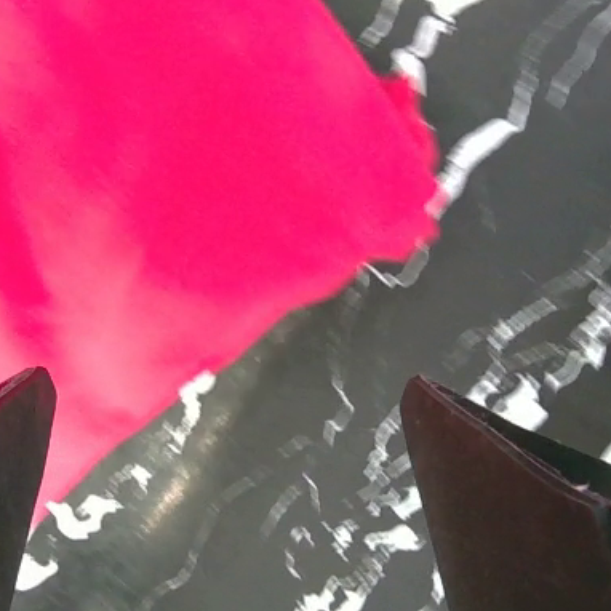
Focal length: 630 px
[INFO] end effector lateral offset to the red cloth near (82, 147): left by 4.1 cm
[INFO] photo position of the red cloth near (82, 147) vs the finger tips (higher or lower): higher
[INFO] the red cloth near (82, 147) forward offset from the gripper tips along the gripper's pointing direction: 7.3 cm
